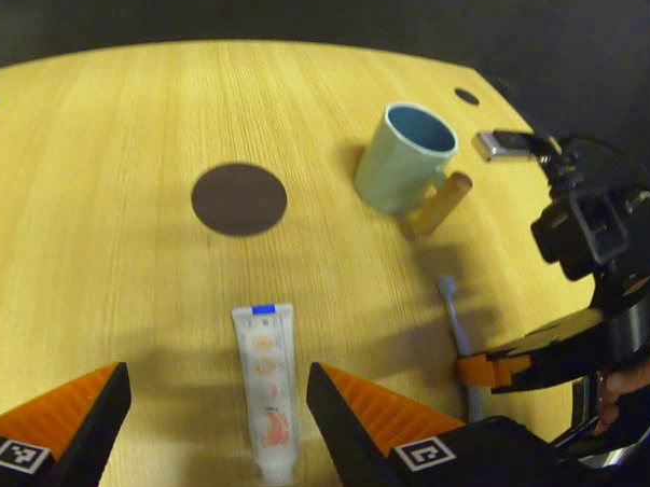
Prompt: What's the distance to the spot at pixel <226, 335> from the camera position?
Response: Somewhere near 25.7 centimeters.

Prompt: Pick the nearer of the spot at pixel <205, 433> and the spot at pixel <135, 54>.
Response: The spot at pixel <205, 433> is closest.

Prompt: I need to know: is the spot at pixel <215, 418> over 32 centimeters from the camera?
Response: No.

